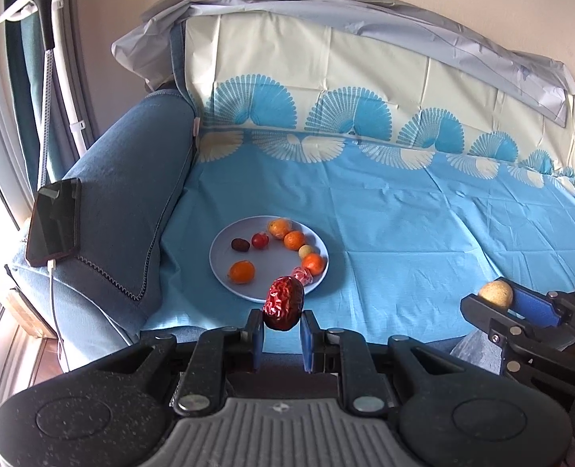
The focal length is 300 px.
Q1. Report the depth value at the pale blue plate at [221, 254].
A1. 48.7 centimetres

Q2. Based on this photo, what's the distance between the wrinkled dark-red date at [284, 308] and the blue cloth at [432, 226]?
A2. 57.5 centimetres

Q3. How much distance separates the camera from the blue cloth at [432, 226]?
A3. 60.8 centimetres

